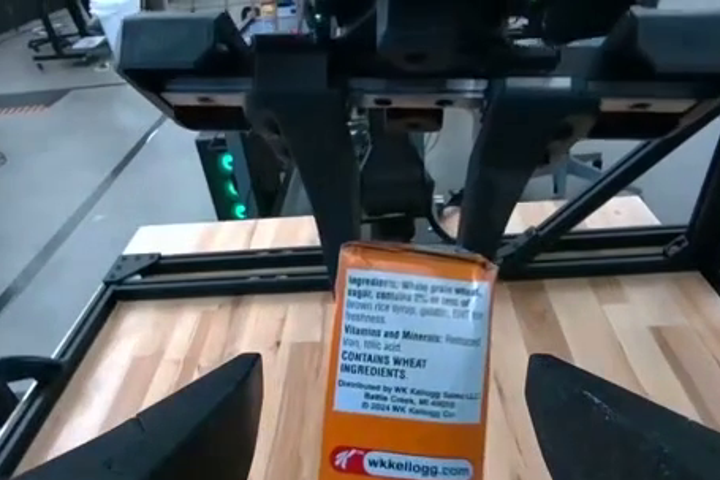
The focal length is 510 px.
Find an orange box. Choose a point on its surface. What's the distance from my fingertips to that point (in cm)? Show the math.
Where the fingertips would meet: at (402, 379), depth ≈ 11.0 cm
Orange box: at (402, 458), depth ≈ 11.8 cm
Forward = object depth − fingertip depth = 11.8 − 11.0 = 0.8 cm
Right of the fingertips ≈ 0.1 cm
Down from the fingertips ≈ 2.0 cm
Total distance = √(forward² + right² + down²) = √(0.8² + 0.1² + 2.0²) = 2.2 cm
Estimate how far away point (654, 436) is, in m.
0.069
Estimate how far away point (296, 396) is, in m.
0.520
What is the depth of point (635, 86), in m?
0.153
